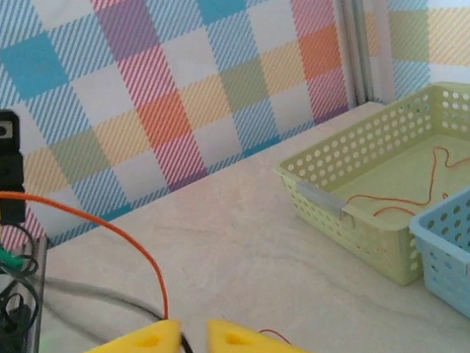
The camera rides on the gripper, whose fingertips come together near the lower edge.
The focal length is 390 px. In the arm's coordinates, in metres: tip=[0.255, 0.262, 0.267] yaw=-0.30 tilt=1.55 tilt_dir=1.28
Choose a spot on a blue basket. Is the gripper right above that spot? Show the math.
Blue basket: at (461, 233)
Going straight down, the gripper lands: below the picture
Offset right in the picture ≈ 0.204 m
Offset up in the picture ≈ 0.240 m
Picture right, in the arm's axes = (cos(yaw), sin(yaw)) = (cos(-0.30), sin(-0.30)) = (0.955, -0.296)
Picture up, in the arm's axes = (-sin(yaw), cos(yaw)) = (0.296, 0.955)
Move = offset right * picture right + offset up * picture up = 0.204 * (0.955, -0.296) + 0.240 * (0.296, 0.955) = (0.266, 0.169) m
New position = tip + move = (0.255, 0.262) + (0.266, 0.169) = (0.521, 0.431) m
Distance to move = sqrt(0.266^2 + 0.169^2) = 0.315 m
Lined up (within 0.02 m)? 0.315 >= 0.02, so no
